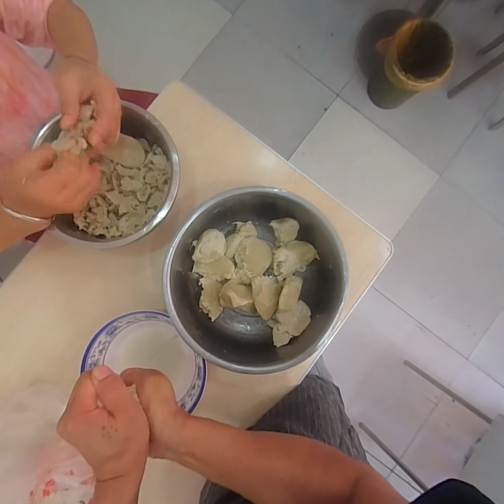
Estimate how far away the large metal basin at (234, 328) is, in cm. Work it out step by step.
Opposite edges: (255, 186), (255, 374)
Actual span ≈ 32.0 cm
Span in the image = 374 − 186 = 188 px
Focal length ≈ 290 px
Depth = focal length × actual span / span in the image = 290 × 32.0 / 188 = 49.4 cm
